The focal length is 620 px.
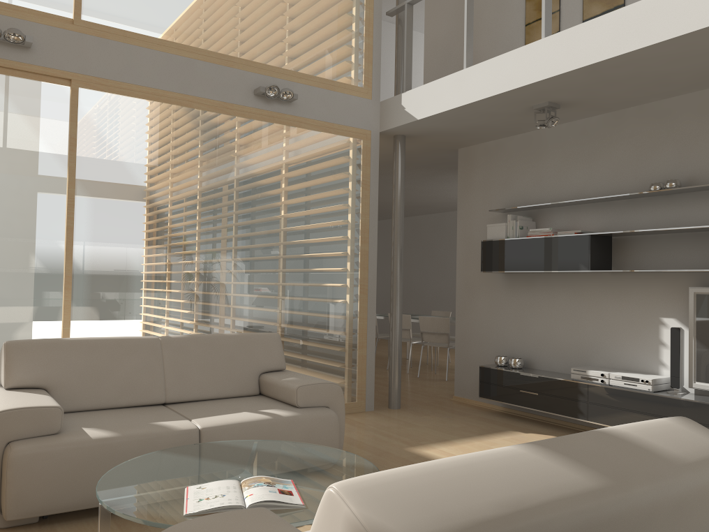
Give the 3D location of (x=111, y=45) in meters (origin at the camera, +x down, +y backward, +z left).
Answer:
(-1.65, -4.64, 1.82)

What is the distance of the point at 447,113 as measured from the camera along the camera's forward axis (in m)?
5.34

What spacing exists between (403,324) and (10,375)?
582 centimetres

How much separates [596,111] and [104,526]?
4.70 metres

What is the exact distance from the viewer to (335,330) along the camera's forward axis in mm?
5728

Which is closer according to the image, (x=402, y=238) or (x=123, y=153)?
(x=123, y=153)

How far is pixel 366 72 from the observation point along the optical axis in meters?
5.96

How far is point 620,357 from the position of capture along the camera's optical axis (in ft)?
16.6

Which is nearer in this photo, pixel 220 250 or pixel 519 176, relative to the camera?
pixel 220 250

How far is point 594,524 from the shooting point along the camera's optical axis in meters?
1.25

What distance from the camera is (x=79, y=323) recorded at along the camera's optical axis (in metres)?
4.49

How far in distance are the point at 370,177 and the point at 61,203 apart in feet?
9.05

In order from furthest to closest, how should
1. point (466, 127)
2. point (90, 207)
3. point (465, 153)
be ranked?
1. point (465, 153)
2. point (466, 127)
3. point (90, 207)

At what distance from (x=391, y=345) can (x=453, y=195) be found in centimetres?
461

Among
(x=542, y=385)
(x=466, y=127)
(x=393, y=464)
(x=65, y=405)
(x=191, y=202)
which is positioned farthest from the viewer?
(x=466, y=127)

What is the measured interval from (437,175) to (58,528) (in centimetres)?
642

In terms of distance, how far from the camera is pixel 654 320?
482cm

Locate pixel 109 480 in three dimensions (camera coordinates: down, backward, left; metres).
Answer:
(0.89, -2.57, 1.02)

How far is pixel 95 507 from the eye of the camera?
307 centimetres

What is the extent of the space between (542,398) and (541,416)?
44 cm

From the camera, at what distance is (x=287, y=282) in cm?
545

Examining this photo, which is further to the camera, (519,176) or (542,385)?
(519,176)

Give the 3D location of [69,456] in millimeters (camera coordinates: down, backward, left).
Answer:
(922, -2999, 1381)
